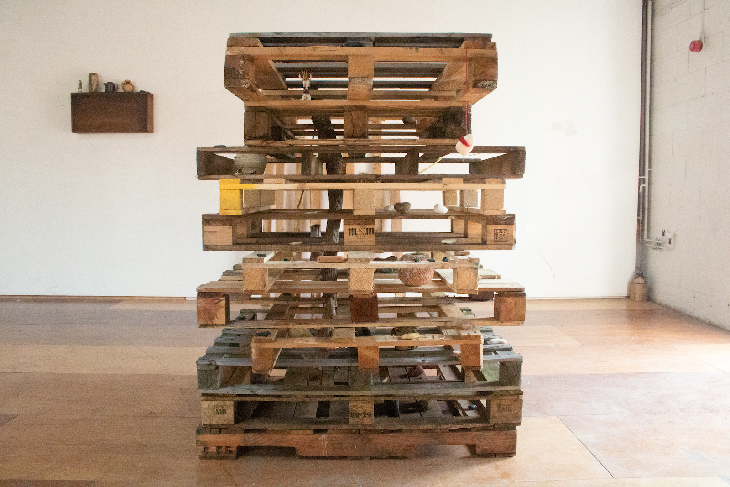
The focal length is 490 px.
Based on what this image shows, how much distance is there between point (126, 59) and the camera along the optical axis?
611 centimetres

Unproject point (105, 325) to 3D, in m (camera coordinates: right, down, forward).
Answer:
(-2.71, 0.85, 5.14)

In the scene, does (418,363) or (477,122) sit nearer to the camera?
(418,363)

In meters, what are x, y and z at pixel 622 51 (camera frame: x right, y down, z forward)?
(3.20, -2.39, 6.13)

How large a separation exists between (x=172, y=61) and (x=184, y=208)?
6.01ft

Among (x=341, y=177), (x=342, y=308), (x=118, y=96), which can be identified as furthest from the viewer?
(x=118, y=96)

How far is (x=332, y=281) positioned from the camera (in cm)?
287

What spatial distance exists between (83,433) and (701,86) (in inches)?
255

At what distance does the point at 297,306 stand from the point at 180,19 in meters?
4.43

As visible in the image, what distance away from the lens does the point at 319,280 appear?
119 inches

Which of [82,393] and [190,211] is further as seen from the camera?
[190,211]

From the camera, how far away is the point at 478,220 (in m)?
2.68

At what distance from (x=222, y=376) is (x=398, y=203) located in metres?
1.40

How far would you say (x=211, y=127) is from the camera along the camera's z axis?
6.16 metres

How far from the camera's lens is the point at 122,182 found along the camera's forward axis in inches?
245

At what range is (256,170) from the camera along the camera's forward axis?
117 inches

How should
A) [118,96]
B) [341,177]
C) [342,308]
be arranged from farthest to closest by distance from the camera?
[118,96] > [342,308] > [341,177]

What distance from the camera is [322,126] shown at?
10.9ft

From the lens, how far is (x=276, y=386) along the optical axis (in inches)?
105

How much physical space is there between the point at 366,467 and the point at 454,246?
48.1 inches

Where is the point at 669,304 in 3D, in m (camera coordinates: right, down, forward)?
(3.68, 0.73, 5.95)

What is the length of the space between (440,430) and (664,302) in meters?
4.76

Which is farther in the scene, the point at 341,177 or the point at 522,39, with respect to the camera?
the point at 522,39
